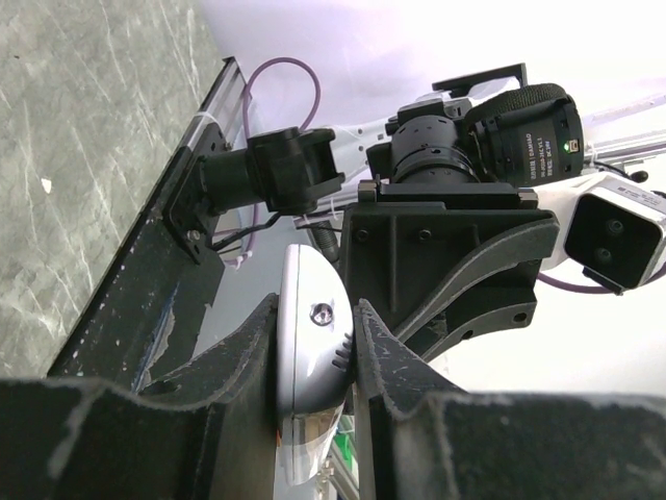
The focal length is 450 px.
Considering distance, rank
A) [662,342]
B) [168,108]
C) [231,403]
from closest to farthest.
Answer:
[231,403] → [168,108] → [662,342]

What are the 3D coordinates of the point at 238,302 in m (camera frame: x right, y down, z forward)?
(-0.113, 0.064, 0.545)

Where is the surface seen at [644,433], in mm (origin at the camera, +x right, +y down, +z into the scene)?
(23, 14, 32)

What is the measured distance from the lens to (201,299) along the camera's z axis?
1.508 ft

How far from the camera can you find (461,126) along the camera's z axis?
30.5cm

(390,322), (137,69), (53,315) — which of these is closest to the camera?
(390,322)

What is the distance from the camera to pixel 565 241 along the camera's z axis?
0.780 feet

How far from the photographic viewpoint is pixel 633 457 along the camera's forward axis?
31mm

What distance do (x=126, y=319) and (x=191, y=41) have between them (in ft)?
1.27

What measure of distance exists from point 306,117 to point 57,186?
19.61 inches

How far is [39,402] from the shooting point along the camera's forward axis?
0.03 metres

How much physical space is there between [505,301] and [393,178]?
3.98 inches

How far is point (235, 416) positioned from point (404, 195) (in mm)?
169

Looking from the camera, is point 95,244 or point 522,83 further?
point 522,83

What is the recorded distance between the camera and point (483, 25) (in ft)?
2.14

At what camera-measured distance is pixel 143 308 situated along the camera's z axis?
1.216 feet

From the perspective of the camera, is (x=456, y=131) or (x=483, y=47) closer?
(x=456, y=131)

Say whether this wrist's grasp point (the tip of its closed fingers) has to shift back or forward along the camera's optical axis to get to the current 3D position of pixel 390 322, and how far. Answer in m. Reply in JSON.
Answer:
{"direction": "forward", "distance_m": 0.038}

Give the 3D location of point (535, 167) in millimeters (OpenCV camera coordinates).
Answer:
(126, -51, 276)

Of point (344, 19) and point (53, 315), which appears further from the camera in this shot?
point (344, 19)

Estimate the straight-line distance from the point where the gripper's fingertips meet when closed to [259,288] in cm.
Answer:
48.2

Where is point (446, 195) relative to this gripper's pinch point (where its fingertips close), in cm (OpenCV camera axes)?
(6.0, -4.5, 7.2)

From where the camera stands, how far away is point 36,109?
1.003 feet

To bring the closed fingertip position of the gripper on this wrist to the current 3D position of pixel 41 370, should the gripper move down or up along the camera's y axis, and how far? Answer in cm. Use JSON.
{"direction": "down", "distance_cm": 5.4}

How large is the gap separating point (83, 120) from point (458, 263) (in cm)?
31.0

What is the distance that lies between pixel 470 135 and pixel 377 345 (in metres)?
0.23

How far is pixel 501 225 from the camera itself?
0.680 feet
